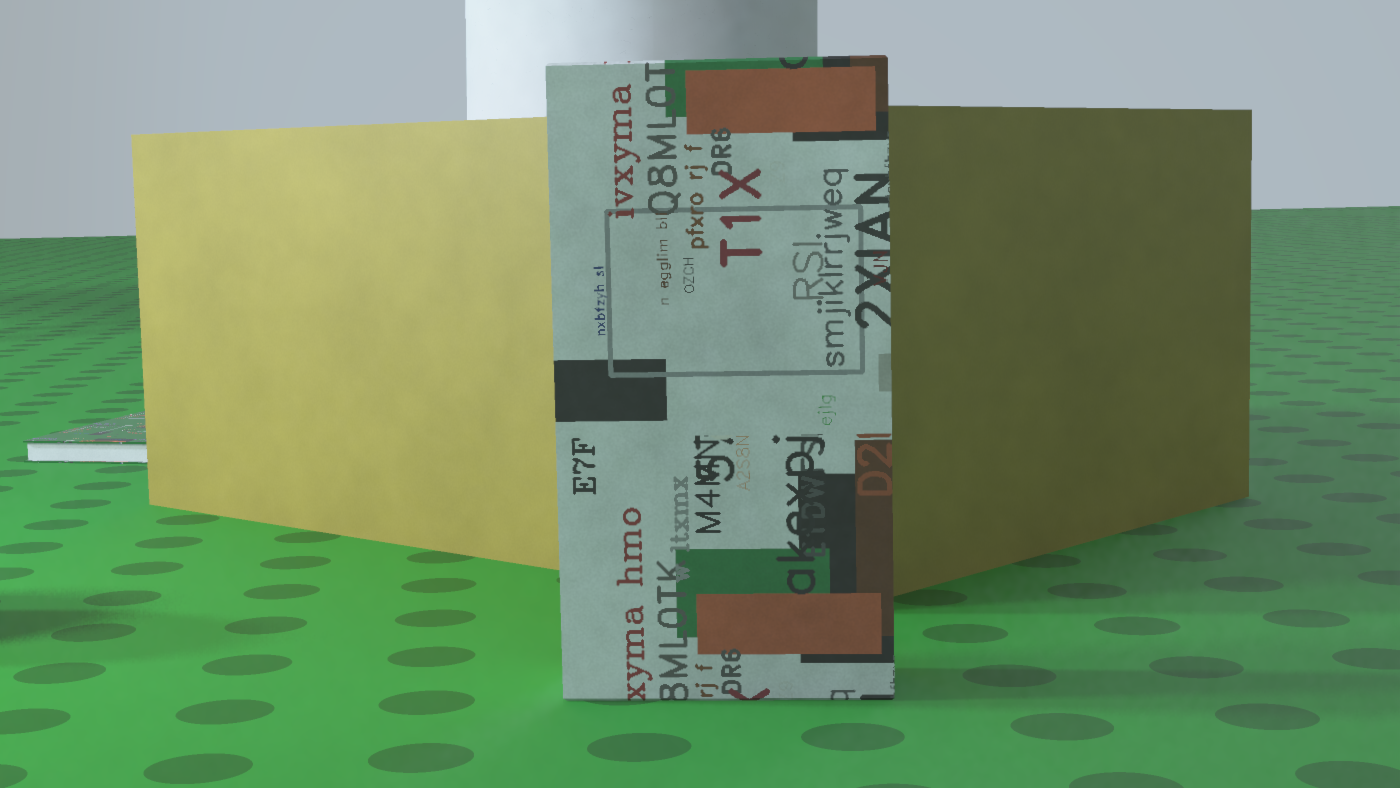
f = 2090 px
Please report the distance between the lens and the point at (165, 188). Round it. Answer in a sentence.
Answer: That's 94cm.
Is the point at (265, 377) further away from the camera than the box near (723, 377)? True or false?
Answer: true
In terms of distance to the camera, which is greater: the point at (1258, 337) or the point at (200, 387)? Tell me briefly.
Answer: The point at (1258, 337), by depth.
